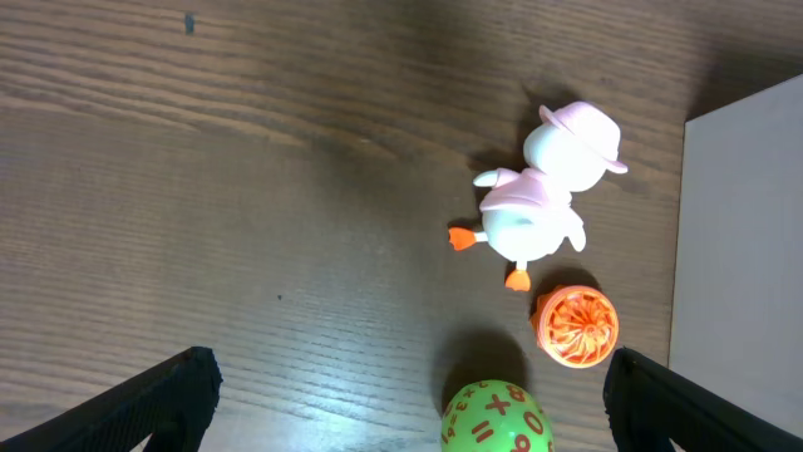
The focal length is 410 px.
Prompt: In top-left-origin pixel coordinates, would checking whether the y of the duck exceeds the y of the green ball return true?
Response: No

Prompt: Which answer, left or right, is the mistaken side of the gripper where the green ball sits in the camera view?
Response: Left

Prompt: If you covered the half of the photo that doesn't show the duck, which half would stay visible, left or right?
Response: Right

